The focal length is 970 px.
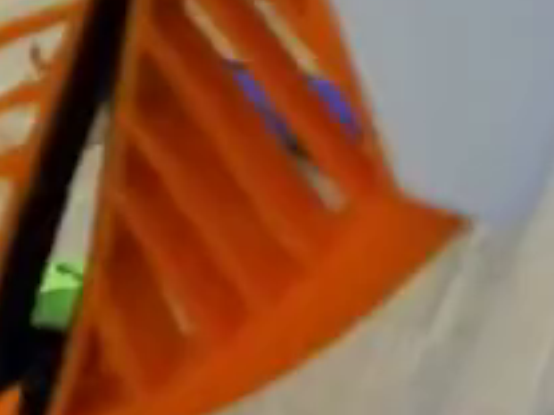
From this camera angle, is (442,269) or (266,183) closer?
(266,183)

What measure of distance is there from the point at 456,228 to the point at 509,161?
0.035ft

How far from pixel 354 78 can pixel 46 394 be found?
2.62 inches

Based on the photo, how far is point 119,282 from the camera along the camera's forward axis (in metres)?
0.124

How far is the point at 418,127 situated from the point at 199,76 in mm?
26

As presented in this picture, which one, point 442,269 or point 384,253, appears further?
point 442,269

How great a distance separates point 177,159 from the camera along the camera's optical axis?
0.387ft

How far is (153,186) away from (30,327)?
35mm

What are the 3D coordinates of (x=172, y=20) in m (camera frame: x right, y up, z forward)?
(-0.012, 0.021, 0.114)

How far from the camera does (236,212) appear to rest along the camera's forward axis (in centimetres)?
12.0

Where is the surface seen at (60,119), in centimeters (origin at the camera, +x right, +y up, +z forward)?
(-2.7, 1.1, 12.1)

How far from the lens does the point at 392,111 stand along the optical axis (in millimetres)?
106

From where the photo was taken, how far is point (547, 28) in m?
0.101

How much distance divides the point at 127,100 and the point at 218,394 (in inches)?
1.55

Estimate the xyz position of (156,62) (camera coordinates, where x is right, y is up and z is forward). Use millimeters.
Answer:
(-14, 17, 115)

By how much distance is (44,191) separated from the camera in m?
0.125

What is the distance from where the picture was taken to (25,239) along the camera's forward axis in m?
0.126

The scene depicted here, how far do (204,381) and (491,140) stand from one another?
0.046 m

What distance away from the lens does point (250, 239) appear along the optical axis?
12.0 centimetres

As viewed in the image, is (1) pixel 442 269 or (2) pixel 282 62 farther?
(1) pixel 442 269

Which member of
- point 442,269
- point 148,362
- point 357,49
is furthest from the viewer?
point 442,269

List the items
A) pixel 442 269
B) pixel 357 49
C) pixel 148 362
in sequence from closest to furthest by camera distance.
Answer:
pixel 357 49 → pixel 148 362 → pixel 442 269

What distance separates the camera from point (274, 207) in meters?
0.116
